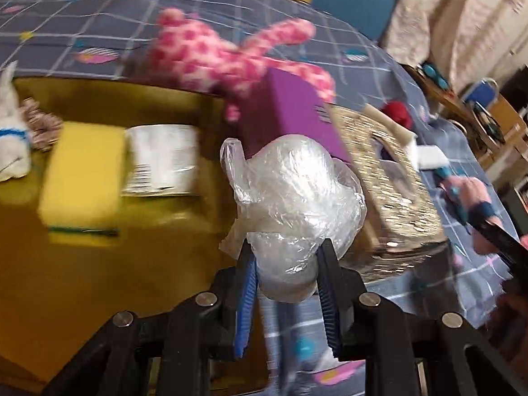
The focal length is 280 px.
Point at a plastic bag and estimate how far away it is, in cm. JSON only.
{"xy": [296, 195], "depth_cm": 12.7}
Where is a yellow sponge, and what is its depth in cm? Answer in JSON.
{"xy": [84, 175], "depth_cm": 18.5}
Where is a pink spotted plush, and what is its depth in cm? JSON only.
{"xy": [189, 53], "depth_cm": 26.5}
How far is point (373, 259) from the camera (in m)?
0.19
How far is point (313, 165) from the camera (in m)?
0.13
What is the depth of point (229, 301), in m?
0.08
